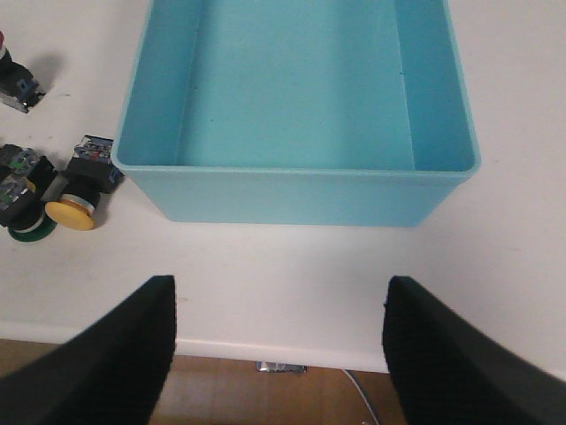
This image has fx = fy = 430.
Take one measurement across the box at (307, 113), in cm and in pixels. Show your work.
True span ≈ 23.0 cm
Opposite edges: (124, 113), (469, 113)
Apparent span = 469 - 124 = 345 px
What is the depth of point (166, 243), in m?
0.360
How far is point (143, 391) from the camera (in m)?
0.093
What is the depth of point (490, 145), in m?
0.401
